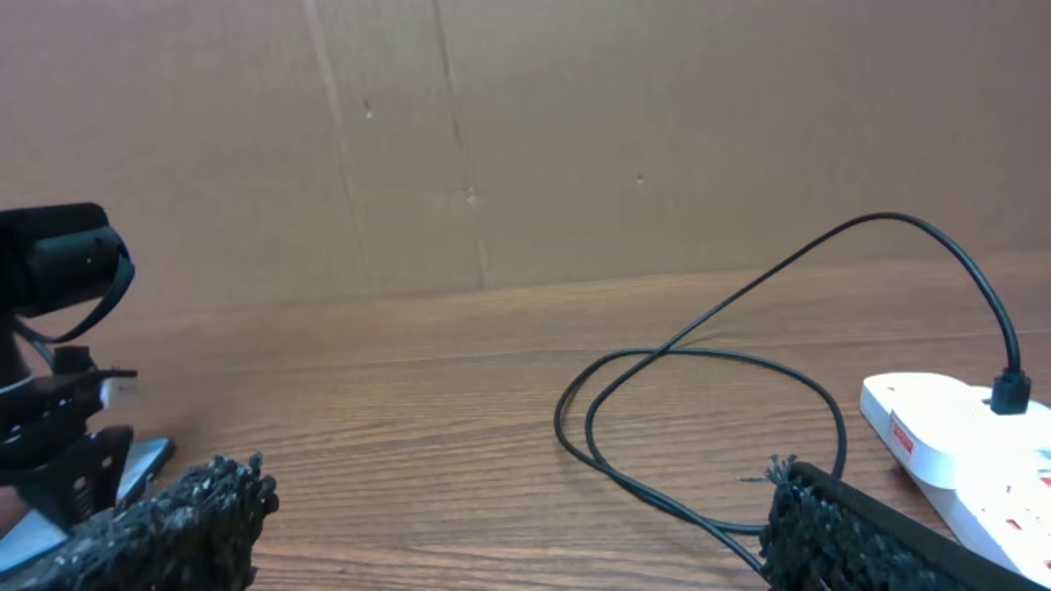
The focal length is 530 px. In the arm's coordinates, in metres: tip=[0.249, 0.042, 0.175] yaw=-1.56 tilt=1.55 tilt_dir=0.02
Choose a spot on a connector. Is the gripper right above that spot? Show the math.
Connector: pixel (1012, 384)
Going straight down, the gripper lands: below the picture
Offset right in the picture ≈ 0.228 m
Offset up in the picture ≈ 0.148 m
Picture right, in the arm's axes = (cos(yaw), sin(yaw)) = (cos(-1.56), sin(-1.56)) = (0.011, -1.000)
Picture up, in the arm's axes = (-sin(yaw), cos(yaw)) = (1.000, 0.011)
Move = offset right · picture right + offset up · picture up = 0.228 · (0.011, -1.000) + 0.148 · (1.000, 0.011) = (0.151, -0.226) m
Goal = tip + move = (0.249, 0.042) + (0.151, -0.226) = (0.400, -0.184) m
Length of the move = √(0.151² + (-0.226)²) = 0.272 m
Lined up (within 0.02 m)? 0.272 ≥ 0.02, so no
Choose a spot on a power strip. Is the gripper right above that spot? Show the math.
Power strip: pixel (972, 452)
Going straight down, the gripper lands: below the picture
Offset right in the picture ≈ 0.200 m
Offset up in the picture ≈ 0.130 m
Picture right, in the arm's axes = (cos(yaw), sin(yaw)) = (cos(-1.56), sin(-1.56)) = (0.011, -1.000)
Picture up, in the arm's axes = (-sin(yaw), cos(yaw)) = (1.000, 0.011)
Move = offset right · picture right + offset up · picture up = 0.200 · (0.011, -1.000) + 0.130 · (1.000, 0.011) = (0.132, -0.199) m
Goal = tip + move = (0.249, 0.042) + (0.132, -0.199) = (0.381, -0.157) m
Length of the move = √(0.132² + (-0.199)²) = 0.239 m
Lined up (within 0.02 m)? 0.239 ≥ 0.02, so no
